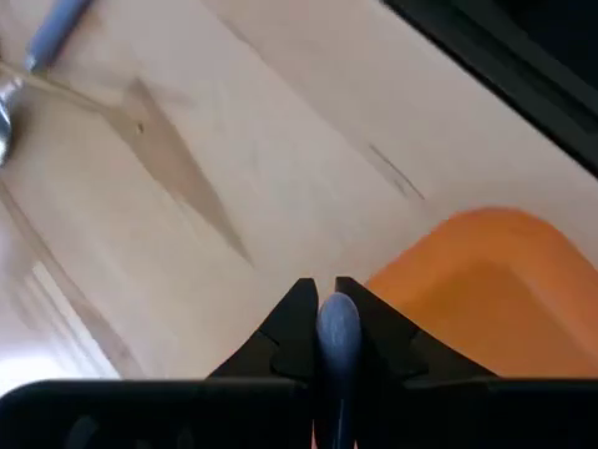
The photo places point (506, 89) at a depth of 145 mm.
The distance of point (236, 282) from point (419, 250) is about 83 mm.
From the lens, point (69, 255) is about 222 mm away.
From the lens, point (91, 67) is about 212 mm away.
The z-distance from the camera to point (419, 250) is 156 mm.
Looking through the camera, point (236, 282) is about 186 mm away.
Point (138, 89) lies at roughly 202 mm from the camera.
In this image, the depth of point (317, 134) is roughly 170 mm.
